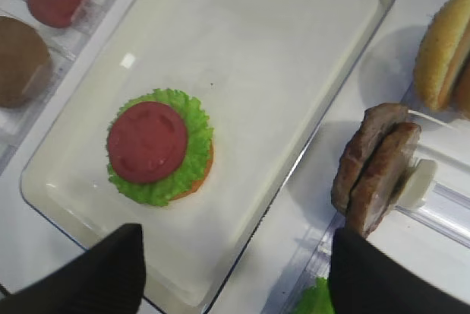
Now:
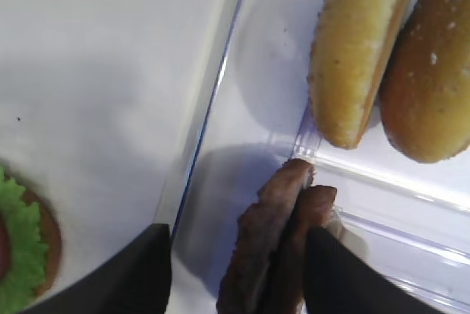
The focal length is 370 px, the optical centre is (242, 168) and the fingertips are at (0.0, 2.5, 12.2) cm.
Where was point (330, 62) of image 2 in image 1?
[433, 41]
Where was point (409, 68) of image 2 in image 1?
out of view
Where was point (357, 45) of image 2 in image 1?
[449, 31]
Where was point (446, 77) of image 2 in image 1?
out of view
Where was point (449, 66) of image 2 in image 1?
out of view
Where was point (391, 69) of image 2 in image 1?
[465, 65]
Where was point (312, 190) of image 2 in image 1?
[403, 123]
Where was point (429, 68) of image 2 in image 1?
out of view
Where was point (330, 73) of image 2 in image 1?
[432, 47]
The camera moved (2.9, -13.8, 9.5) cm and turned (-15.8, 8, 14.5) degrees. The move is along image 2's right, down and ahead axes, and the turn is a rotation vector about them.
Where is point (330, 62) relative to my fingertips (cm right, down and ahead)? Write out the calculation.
In image 1: (433, 41)
Lens distortion: small
Corrected for the turn = (433, 41) rotated by (15.8, -8, -14.5) degrees = (343, -121)
Shift in y = -121 - 62 = -183 px
Pixels from centre = -121 - 168 = -289 px
Depth = (focal length × move down - pixels from centre × move ahead) / shift = (370 × (-13.8) - (-289) × 9.5) / (-183) = (-5106 - (-2745.5)) / (-183) = -2360.5 / (-183) = 12.9 cm
Right of the camera = (x - centre x) × depth / focal length = (330 - 242) × 12.9 / 370 = 3.1 cm
Down from the camera = (y - centre y) × depth / focal length = (62 - 168) × 12.9 / 370 = -3.7 cm
Offset = (right, down, depth) - fingertips = (3.1, -3.7, 12.9) - (0.0, 2.5, 12.2) = (3.1, -6.2, 0.7) cm
Between the fingers? no
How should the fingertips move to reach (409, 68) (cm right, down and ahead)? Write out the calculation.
In image 1: out of view, so can't triangulate
Depth ≈ 14.3 cm
Right of the camera = (x - centre x) × depth / focal length = (409 - 242) × 14.3 / 370 = 6.5 cm
Down from the camera = (y - centre y) × depth / focal length = (68 - 168) × 14.3 / 370 = -3.9 cm
Offset = (right, down, depth) - fingertips = (6.5, -3.9, 14.3) - (0.0, 2.5, 12.2) = (6.5, -6.4, 2.1) cm
Between the fingers? no
